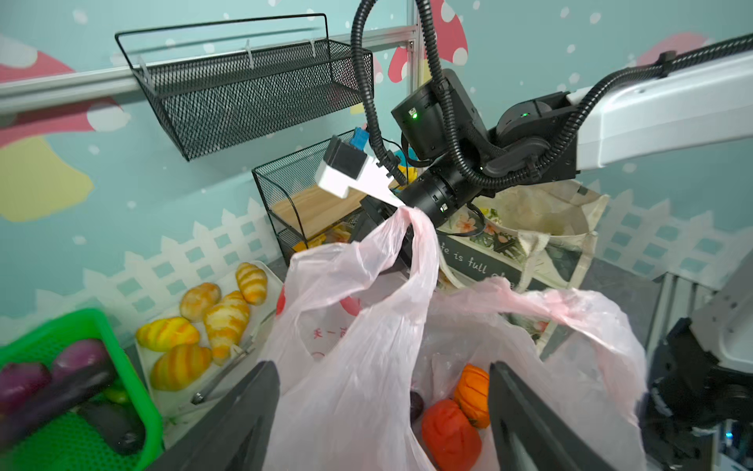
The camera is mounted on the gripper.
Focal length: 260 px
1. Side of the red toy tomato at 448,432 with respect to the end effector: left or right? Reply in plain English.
Relative to the gripper, the red toy tomato at 448,432 is on the right.
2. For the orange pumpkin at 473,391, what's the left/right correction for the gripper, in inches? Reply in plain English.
I need to move sideways to line up with the orange pumpkin at 473,391, and the move is 5.0 inches right.
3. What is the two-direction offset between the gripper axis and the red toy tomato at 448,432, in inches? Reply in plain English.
Aligning the claw with the red toy tomato at 448,432 in the gripper's own frame takes 3.4 inches right and 11.0 inches down.
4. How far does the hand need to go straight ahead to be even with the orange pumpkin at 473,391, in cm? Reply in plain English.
Measured along the approach axis, the fingertips are short of the orange pumpkin at 473,391 by 16.4 centimetres.
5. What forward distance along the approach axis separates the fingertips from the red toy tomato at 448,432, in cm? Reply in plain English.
The fingertips would draw even with the red toy tomato at 448,432 after a forward move of 12.7 centimetres.
